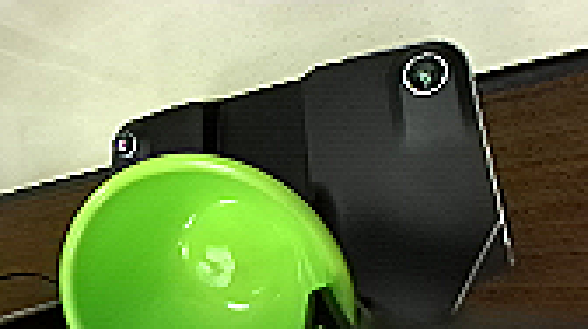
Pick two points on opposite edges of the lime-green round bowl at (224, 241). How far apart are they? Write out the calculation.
Real size ≈ 11.9 cm
Opposite edges: (68, 241), (330, 241)
Size in the image = 330 − 68 = 262 px
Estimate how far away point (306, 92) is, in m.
0.478
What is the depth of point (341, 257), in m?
0.148
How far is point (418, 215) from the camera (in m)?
0.393
